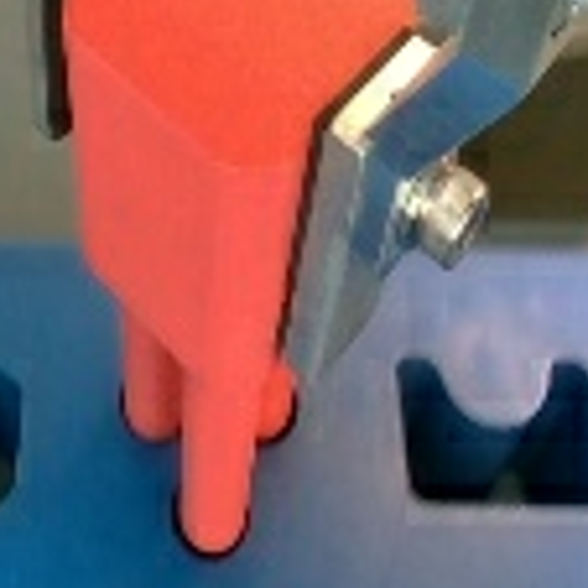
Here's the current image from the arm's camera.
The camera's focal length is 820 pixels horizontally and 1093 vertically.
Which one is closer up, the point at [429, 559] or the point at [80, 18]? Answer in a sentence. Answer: Of the point at [429, 559] and the point at [80, 18], the one in front from the camera's view is the point at [80, 18].
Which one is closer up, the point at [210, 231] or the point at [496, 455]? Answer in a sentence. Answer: Of the point at [210, 231] and the point at [496, 455], the one in front from the camera's view is the point at [210, 231].
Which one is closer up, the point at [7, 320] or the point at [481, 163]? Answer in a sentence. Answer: Of the point at [7, 320] and the point at [481, 163], the one in front from the camera's view is the point at [7, 320].
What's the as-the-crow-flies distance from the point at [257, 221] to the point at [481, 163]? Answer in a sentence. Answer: The direct distance between the point at [257, 221] and the point at [481, 163] works out to 7.2 in.
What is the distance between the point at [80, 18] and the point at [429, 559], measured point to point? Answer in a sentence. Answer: From the point at [80, 18] to the point at [429, 559] it is 4.9 in.
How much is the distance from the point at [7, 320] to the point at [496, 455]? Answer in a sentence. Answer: The point at [7, 320] and the point at [496, 455] are 5.2 in apart.
